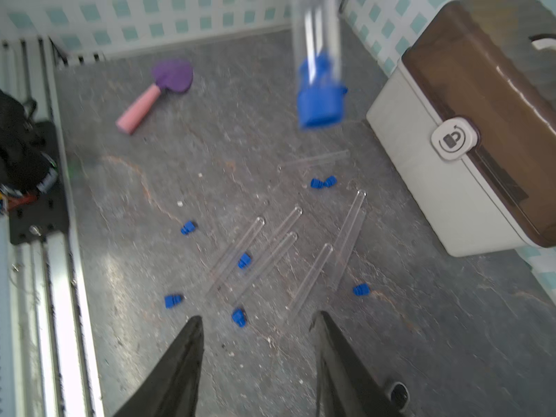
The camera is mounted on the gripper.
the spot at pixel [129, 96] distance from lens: 16.8 inches
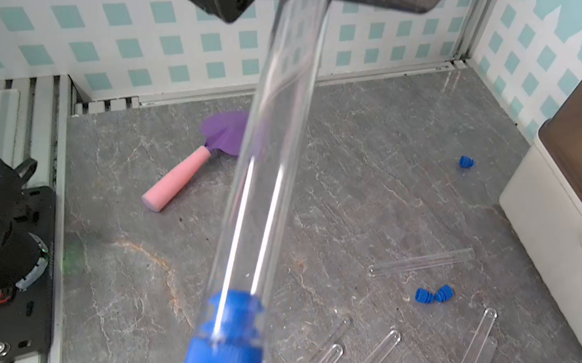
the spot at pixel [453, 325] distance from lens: 16.3 inches
